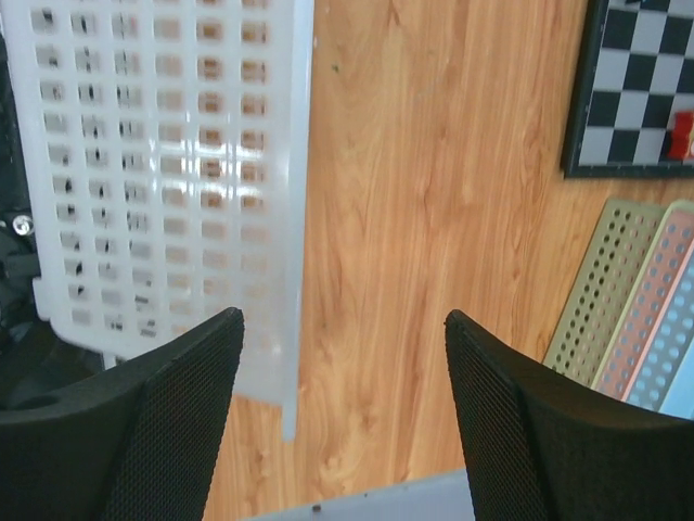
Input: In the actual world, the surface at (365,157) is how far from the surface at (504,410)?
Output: The segment joining the surface at (365,157) and the surface at (504,410) has a length of 35.1 cm.
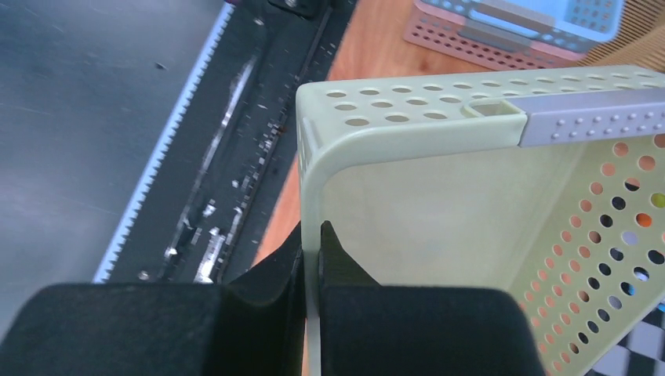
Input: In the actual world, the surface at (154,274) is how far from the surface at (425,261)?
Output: The segment joining the surface at (154,274) and the surface at (425,261) has a length of 31.8 cm.
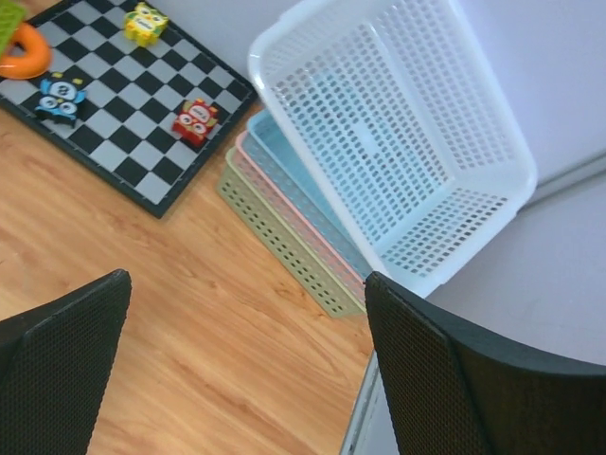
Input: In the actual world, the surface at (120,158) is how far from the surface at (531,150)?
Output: The segment joining the surface at (120,158) and the surface at (531,150) has a length of 57.3 cm.
